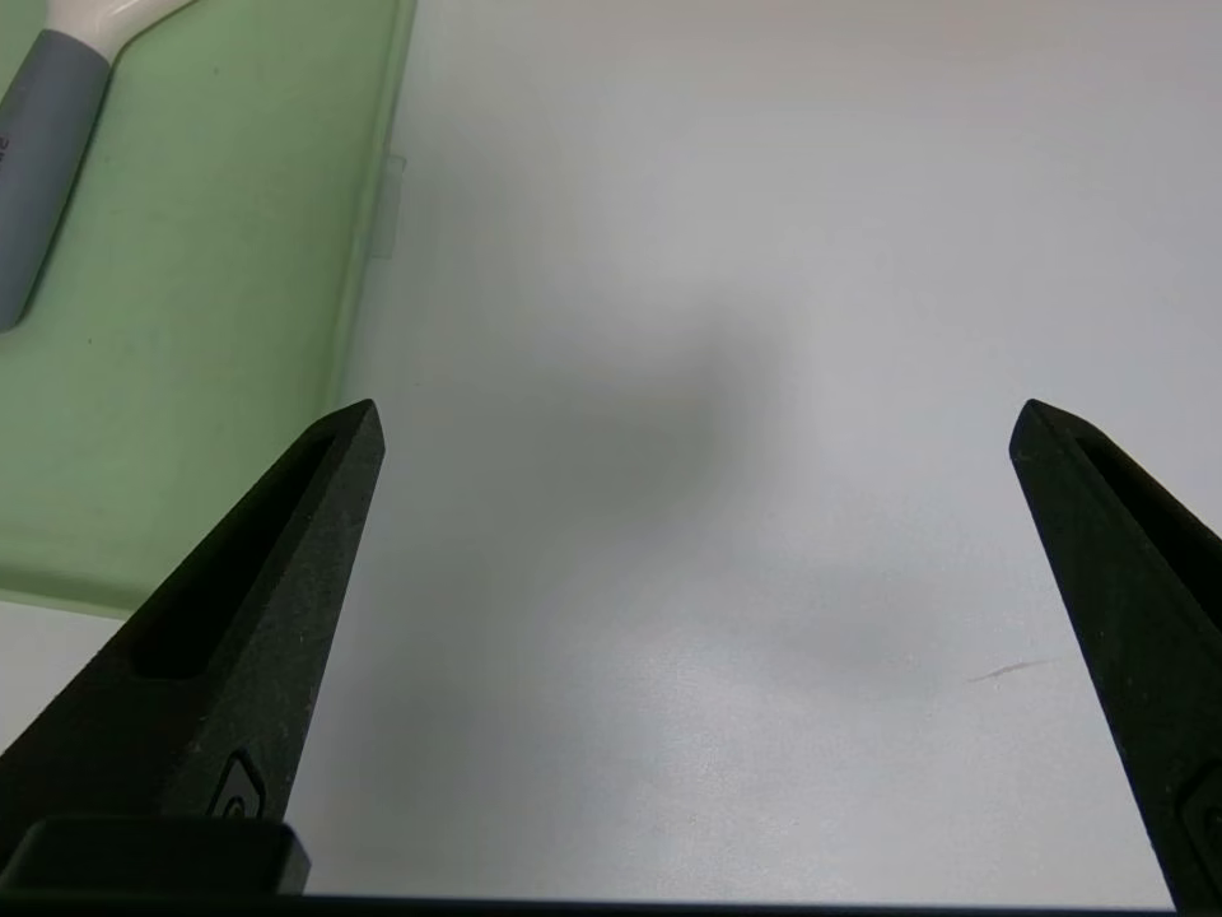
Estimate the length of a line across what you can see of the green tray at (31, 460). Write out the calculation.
True size ≈ 14.8 cm
Opposite edges: (106, 97), (106, 614)
Size in pixels = 614 − 97 = 517 px
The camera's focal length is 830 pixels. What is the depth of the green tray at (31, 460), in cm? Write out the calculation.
Depth = focal length × true size ÷ size in pixels = 830 × 14.8 ÷ 517 = 23.8 cm
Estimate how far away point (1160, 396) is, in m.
0.245
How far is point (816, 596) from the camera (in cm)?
23.6
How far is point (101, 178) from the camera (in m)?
0.236
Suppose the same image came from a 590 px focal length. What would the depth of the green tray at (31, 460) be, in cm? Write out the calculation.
Depth = focal length × true size ÷ size in pixels = 590 × 14.8 ÷ 517 = 16.9 cm
